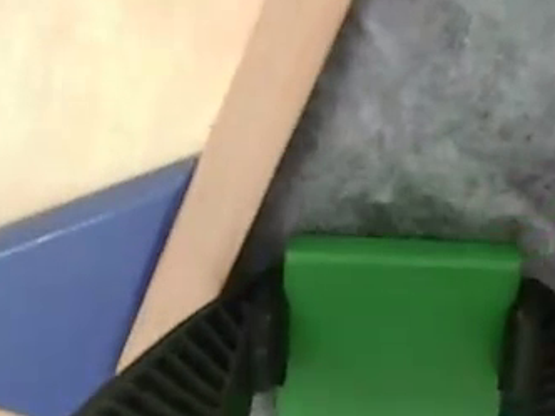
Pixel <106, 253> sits 0.109 m from the camera.
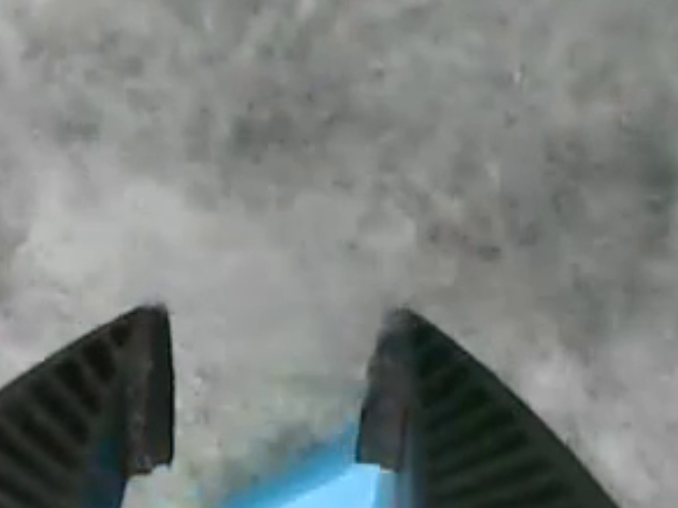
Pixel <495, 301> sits 0.131 m from the camera.
